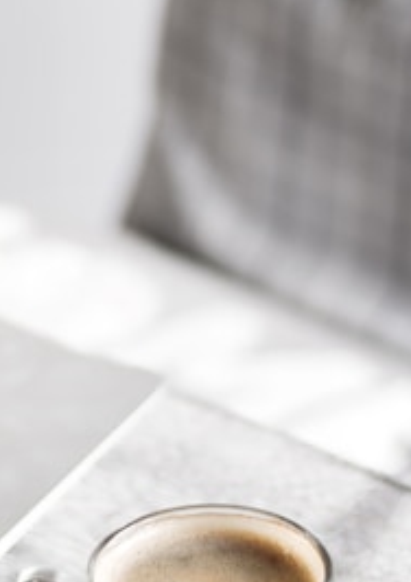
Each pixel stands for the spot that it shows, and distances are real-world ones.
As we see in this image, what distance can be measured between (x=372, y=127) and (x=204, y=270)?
0.68 feet

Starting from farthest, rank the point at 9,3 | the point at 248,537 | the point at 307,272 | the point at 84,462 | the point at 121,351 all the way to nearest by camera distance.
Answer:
the point at 9,3 → the point at 307,272 → the point at 121,351 → the point at 84,462 → the point at 248,537

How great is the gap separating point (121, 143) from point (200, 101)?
1.91ft

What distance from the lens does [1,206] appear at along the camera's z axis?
1274mm

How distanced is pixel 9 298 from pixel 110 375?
1.09 feet

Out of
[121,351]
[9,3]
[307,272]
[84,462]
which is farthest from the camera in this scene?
[9,3]

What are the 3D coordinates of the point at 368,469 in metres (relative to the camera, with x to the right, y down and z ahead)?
(0.09, 0.09, 0.81)

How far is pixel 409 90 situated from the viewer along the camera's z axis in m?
1.31

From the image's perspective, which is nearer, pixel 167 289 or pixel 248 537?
pixel 248 537

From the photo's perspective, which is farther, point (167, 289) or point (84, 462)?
point (167, 289)

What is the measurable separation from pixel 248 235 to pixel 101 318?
276 mm

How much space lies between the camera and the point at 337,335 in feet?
4.48

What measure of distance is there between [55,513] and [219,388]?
474mm

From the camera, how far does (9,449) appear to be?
742mm

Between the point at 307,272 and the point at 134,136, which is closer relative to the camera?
the point at 307,272

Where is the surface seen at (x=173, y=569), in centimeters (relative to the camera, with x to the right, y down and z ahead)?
(-1, 11, 59)

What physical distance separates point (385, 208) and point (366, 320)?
0.33ft

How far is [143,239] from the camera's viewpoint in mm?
1485

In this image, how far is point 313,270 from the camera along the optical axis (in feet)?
4.66

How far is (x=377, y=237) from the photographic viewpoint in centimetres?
138

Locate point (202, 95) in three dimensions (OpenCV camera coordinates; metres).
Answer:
(0.00, -0.18, 1.45)

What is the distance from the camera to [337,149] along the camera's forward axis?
1.38 metres

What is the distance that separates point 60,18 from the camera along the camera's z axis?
1.90 m
